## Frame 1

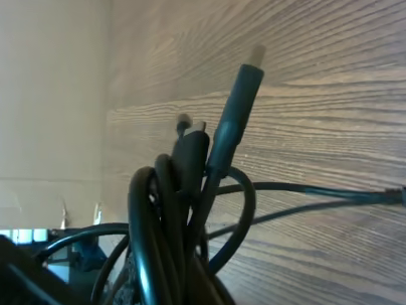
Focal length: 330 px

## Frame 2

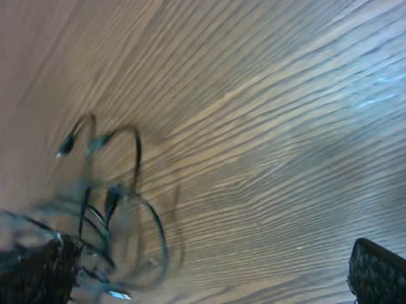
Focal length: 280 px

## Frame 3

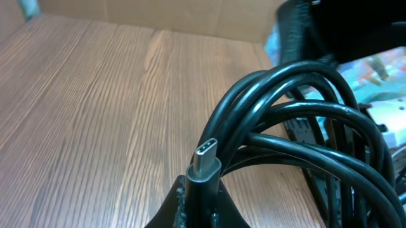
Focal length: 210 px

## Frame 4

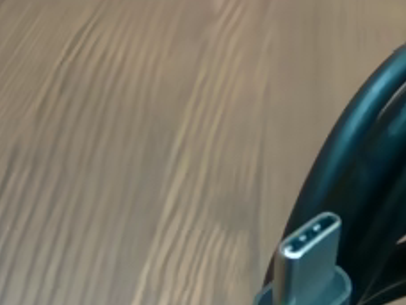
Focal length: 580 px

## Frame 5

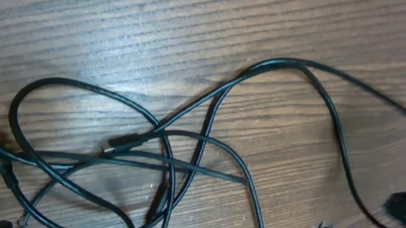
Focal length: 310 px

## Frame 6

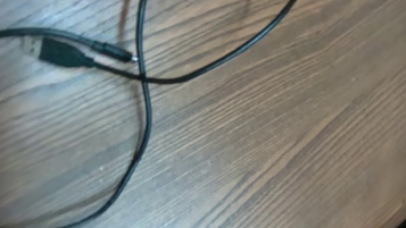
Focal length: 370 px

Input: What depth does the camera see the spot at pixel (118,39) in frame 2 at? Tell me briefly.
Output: 31.4 centimeters from the camera.
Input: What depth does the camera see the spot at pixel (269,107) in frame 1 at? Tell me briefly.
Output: Its depth is about 37.7 centimeters.
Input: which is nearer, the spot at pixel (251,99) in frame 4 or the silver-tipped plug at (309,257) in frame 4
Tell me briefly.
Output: The silver-tipped plug at (309,257) in frame 4 is in front.
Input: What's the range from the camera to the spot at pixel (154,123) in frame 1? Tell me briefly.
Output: That's 66.1 centimeters.
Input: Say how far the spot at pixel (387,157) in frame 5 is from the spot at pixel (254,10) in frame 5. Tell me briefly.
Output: Estimated: 23.1 centimeters.
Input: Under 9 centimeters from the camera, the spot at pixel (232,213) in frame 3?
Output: Yep
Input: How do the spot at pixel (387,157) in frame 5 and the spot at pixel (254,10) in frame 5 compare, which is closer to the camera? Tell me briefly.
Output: I'd say the spot at pixel (254,10) in frame 5.
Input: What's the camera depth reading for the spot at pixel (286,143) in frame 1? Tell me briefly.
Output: Estimated at 35.4 centimeters.
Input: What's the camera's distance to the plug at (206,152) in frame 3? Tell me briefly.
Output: Its depth is about 7.2 centimeters.
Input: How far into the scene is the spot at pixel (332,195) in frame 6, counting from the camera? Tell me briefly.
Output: About 41.9 centimeters from the camera.
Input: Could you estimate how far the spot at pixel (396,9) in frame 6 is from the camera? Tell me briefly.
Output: About 42.9 centimeters.
